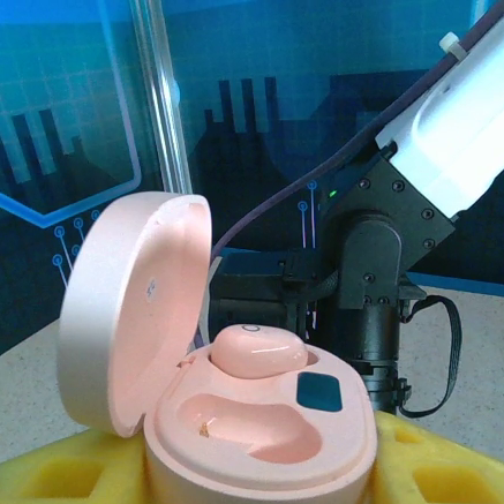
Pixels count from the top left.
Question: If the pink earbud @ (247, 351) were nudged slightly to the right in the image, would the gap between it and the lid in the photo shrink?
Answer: no

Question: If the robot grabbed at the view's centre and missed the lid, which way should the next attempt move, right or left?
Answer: left

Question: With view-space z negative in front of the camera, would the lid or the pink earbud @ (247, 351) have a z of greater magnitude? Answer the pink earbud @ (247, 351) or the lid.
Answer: the pink earbud

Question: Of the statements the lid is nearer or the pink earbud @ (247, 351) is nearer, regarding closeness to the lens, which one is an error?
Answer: the pink earbud is nearer

